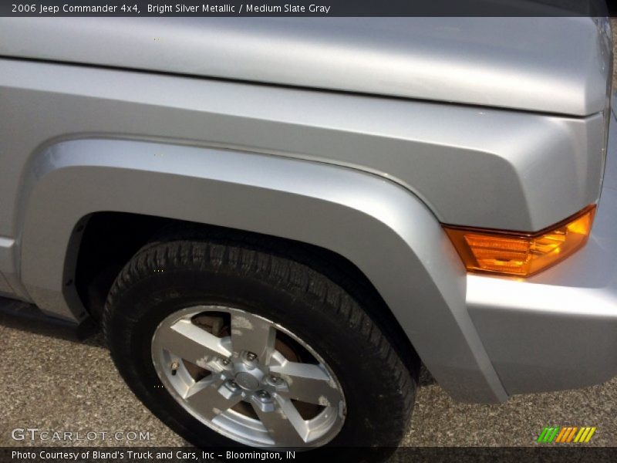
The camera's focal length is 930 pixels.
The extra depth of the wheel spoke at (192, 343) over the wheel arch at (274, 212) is 0.32 metres.
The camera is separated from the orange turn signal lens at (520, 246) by 1.93 metres.
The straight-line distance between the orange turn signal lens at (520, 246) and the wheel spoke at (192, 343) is 0.83 metres.
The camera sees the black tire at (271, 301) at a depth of 2.06 metres.
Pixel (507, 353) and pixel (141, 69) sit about 1.00 metres from each other.
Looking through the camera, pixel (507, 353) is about 2.02 metres away.
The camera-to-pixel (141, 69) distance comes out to 1.98 metres.
